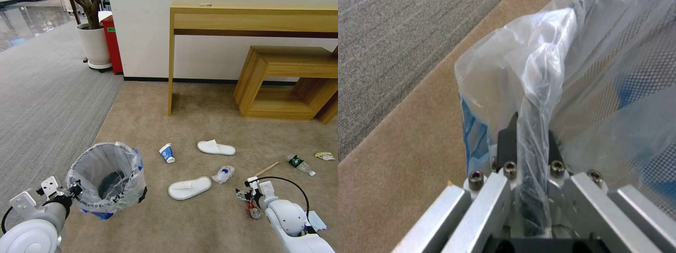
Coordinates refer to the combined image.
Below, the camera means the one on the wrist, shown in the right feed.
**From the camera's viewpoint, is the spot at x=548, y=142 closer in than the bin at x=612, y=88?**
Yes.

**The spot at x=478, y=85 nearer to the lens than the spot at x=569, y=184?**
No.

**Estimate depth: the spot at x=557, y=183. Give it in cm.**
Its depth is about 9.6 cm.

